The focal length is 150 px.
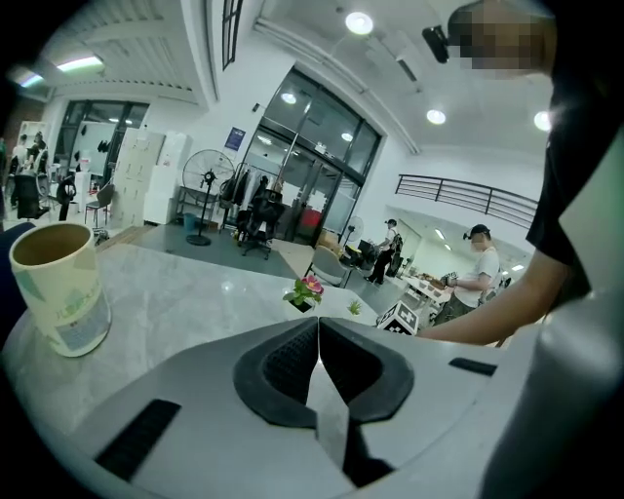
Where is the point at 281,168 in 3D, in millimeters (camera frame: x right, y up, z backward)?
(-863, 1937, -3280)

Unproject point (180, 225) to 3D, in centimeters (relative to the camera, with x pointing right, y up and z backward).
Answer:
(-263.1, 42.4, -223.8)

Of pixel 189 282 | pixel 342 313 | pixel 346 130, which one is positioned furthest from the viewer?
pixel 346 130

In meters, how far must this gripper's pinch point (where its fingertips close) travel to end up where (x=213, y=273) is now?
0.539

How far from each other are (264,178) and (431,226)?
5.522 meters

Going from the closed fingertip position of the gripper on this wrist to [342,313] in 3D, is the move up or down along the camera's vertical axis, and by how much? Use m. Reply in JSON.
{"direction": "down", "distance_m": 0.220}

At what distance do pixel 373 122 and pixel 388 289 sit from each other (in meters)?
5.154

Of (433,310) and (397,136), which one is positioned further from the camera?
(397,136)

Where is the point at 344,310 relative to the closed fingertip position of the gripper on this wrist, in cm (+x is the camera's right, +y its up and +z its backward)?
(11.2, -21.9, -49.2)

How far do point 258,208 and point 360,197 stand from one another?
3.574 metres

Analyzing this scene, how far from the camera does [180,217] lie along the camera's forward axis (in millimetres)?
2344

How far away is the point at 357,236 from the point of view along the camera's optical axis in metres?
4.531

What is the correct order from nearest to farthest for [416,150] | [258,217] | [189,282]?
[189,282] → [258,217] → [416,150]

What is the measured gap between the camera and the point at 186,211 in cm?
241.5

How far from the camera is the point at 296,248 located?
3942 mm

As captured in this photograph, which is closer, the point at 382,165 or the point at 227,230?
the point at 227,230

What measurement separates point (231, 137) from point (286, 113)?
1.545 m

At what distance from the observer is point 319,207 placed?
424.9 centimetres

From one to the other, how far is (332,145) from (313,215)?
2.162m

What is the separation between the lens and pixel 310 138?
339.3cm

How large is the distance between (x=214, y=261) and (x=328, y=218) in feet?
11.366

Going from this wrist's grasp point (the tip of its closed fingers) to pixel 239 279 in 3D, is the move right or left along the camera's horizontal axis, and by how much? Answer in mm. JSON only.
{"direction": "left", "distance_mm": 303}

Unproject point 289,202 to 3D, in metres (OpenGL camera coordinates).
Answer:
(-0.731, 1.199, -3.760)

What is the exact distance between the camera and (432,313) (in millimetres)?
2799

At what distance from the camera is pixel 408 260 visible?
223.31 inches

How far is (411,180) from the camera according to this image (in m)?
4.479

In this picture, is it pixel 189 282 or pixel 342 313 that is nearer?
pixel 189 282
